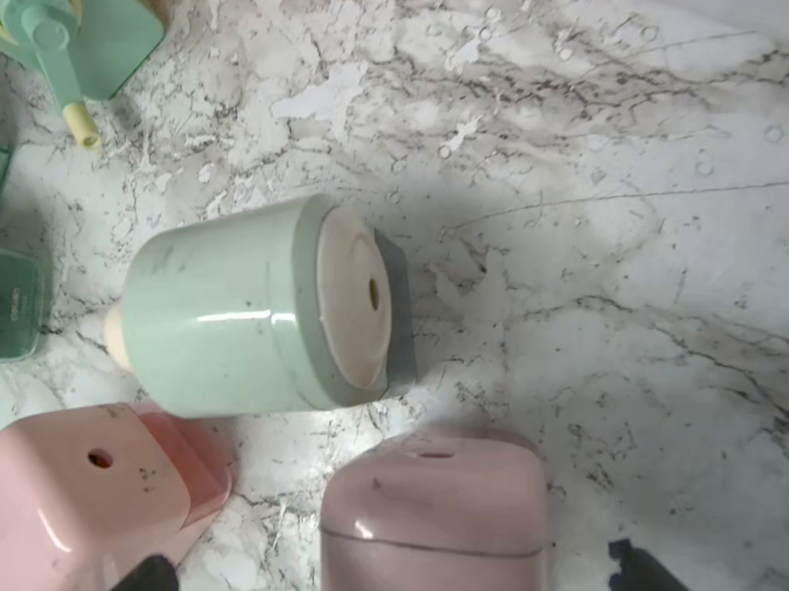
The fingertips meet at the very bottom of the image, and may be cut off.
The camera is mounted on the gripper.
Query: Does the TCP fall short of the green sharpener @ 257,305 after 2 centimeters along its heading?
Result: yes
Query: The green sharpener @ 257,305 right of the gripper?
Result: no
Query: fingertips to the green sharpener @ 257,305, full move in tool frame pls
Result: left: 3.5 centimeters, then up: 3.5 centimeters, then forward: 4.7 centimeters
